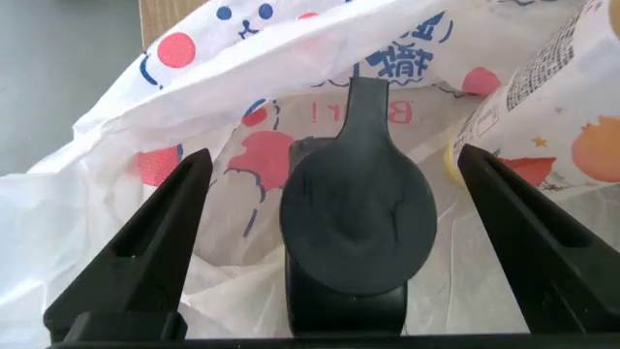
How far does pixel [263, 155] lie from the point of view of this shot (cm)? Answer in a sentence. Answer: Relative to the camera, pixel [263, 155] sits at a depth of 20.1 centimeters.
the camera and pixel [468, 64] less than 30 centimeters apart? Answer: yes
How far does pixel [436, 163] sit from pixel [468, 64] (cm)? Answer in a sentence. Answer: Pixel [468, 64] and pixel [436, 163] sit about 6.9 centimeters from each other.
